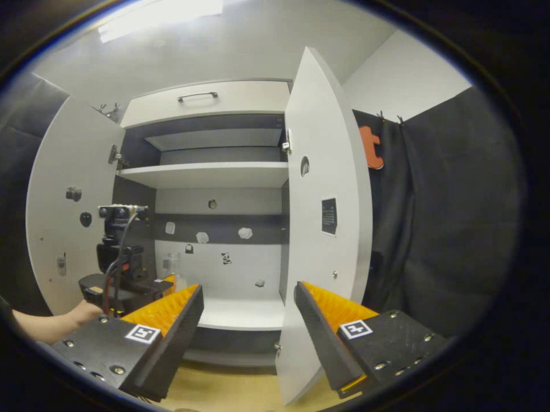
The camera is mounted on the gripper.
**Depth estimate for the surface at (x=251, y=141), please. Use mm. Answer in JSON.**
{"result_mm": 617}

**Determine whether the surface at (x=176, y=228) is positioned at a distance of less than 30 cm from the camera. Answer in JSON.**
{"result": false}

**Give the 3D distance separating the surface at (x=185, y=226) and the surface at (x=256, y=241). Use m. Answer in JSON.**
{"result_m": 0.271}

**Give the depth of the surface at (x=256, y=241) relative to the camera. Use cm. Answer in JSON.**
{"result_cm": 63.9}

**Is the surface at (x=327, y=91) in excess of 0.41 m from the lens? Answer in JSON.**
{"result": false}

